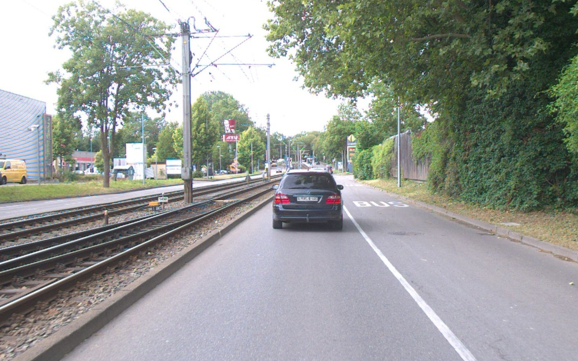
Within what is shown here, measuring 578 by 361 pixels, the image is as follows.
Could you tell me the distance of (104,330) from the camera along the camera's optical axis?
20.7ft

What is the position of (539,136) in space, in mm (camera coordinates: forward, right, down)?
(18136, 7055, -1179)

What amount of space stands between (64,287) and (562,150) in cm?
1397

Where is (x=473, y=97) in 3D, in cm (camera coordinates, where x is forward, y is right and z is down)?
(2185, 625, -268)

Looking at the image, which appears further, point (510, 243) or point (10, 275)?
point (510, 243)

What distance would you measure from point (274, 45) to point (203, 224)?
762cm

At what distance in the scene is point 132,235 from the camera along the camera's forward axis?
15.6 meters

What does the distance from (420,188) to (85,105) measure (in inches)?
1087

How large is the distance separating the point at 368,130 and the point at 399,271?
2400 inches

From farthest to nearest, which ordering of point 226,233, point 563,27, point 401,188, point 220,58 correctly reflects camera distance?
point 401,188 → point 220,58 → point 563,27 → point 226,233

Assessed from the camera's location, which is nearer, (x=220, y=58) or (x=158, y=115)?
(x=220, y=58)

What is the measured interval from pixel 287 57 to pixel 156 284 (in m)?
15.7

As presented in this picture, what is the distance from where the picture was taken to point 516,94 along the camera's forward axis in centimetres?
1872

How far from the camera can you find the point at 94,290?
8.08m

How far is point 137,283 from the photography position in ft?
26.5

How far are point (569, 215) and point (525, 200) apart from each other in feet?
4.63

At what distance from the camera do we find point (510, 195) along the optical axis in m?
18.9

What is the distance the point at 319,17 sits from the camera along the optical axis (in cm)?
1950

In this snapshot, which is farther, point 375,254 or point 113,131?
point 113,131

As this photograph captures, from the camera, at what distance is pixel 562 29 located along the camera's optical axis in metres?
17.3

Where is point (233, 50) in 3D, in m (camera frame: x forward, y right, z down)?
(29.64, -2.50, -5.61)

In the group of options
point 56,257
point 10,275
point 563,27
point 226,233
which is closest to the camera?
point 10,275

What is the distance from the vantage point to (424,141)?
1455 inches
